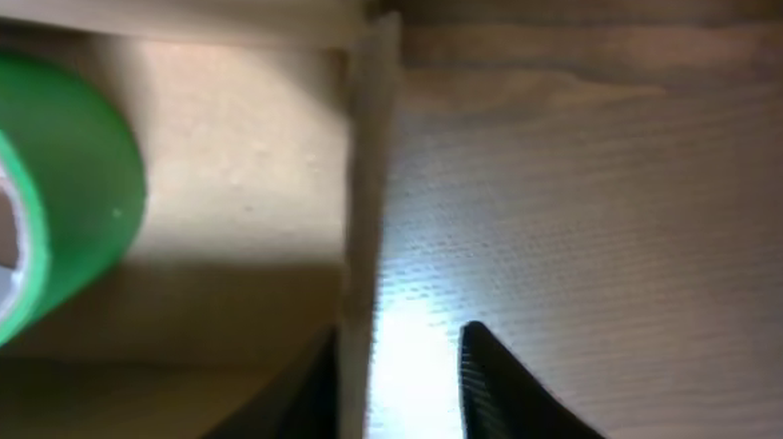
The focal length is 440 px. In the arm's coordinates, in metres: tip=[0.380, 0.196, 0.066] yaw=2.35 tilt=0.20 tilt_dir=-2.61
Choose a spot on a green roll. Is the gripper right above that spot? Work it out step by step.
Green roll: pixel (58, 186)
Going straight down, the gripper lands at: (391, 239)
Gap right in the image: about -0.094 m
Gap up in the image: about 0.031 m
Image right, in the arm's axes = (cos(yaw), sin(yaw)) = (cos(2.35), sin(2.35)) = (-0.703, 0.711)
Image up, in the arm's axes = (-sin(yaw), cos(yaw)) = (-0.711, -0.703)
Move = gap right * image right + gap up * image up = -0.094 * (-0.703, 0.711) + 0.031 * (-0.711, -0.703) = (0.044, -0.089) m
New position = tip + move = (0.380, 0.196) + (0.044, -0.089) = (0.424, 0.107) m
Distance to move = sqrt(0.044^2 + (-0.089)^2) = 0.099 m
Lined up (within 0.02 m)? 0.099 >= 0.02, so no
